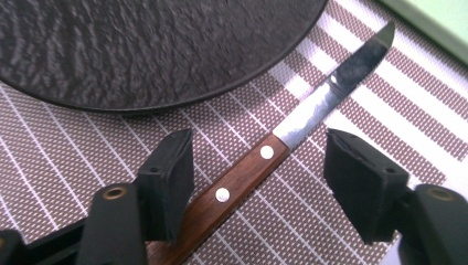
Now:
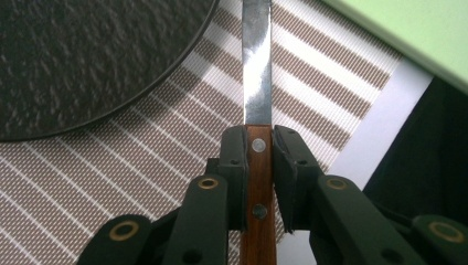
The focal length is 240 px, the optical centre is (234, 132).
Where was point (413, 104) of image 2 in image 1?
out of view
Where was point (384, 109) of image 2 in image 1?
out of view
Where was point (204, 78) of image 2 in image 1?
[287, 87]
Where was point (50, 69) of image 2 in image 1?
[135, 47]
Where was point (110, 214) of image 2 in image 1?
hidden
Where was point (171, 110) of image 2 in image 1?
[248, 113]
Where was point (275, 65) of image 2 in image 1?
[363, 87]
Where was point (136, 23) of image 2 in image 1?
[229, 19]
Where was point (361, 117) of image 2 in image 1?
[459, 159]
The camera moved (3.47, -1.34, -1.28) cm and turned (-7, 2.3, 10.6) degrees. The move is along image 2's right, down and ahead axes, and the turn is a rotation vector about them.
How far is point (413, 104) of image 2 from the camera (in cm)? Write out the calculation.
In image 1: out of view, so can't triangulate
Depth by eye ≈ 13.7 cm
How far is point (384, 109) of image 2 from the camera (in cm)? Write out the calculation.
In image 1: out of view, so can't triangulate
Depth by eye ≈ 13.7 cm
